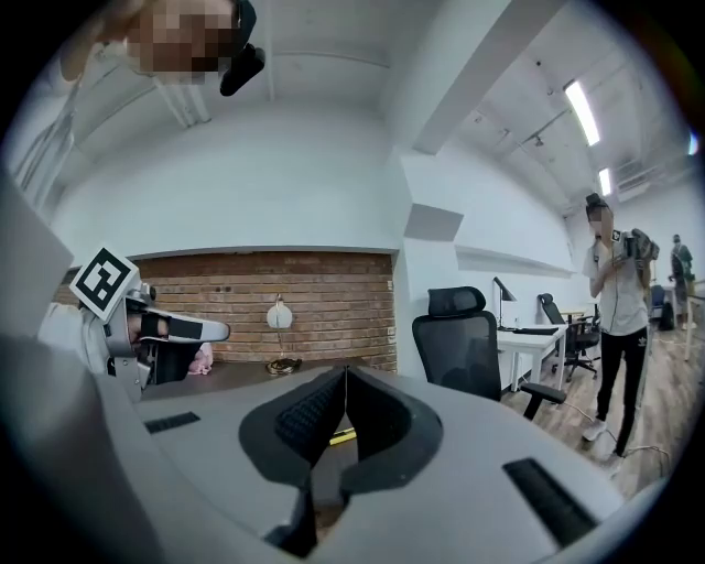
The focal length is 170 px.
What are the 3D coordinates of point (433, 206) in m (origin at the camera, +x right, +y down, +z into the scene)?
(0.477, -0.446, 0.855)

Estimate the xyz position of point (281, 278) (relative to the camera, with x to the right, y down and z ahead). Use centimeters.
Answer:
(-42.0, -3.3, 96.3)

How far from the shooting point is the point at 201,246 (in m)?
0.751

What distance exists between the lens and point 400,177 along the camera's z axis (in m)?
0.913

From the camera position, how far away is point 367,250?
1.007m

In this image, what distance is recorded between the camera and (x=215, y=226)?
2.571 feet

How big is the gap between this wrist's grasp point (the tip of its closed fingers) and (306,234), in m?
0.891

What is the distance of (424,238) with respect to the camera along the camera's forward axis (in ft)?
3.270

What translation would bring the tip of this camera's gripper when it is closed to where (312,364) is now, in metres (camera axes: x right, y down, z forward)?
(-0.209, 0.398, 0.760)

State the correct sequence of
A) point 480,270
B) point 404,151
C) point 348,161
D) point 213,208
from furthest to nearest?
point 480,270 → point 348,161 → point 404,151 → point 213,208

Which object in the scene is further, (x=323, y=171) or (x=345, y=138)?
(x=345, y=138)

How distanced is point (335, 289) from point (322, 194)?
0.600 metres

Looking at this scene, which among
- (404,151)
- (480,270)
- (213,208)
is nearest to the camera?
(213,208)

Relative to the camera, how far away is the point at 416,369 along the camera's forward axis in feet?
2.742

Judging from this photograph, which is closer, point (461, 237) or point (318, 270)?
point (318, 270)

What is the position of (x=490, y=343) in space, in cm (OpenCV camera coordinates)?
(76.3, 32.6, 72.3)

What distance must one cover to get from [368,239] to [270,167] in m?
0.812

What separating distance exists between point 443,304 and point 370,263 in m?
0.521

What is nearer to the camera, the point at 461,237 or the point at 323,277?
the point at 323,277

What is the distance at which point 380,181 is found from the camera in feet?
3.517

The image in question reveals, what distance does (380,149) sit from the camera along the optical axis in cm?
113.6

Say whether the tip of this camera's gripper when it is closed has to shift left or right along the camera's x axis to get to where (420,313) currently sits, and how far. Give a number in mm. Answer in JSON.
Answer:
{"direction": "right", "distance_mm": 404}

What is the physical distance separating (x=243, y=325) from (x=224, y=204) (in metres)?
0.745

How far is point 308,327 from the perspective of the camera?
0.952 metres

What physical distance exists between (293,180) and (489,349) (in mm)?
1521

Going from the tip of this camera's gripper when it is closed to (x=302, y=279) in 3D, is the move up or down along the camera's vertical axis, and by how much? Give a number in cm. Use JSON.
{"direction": "up", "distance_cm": 7.9}
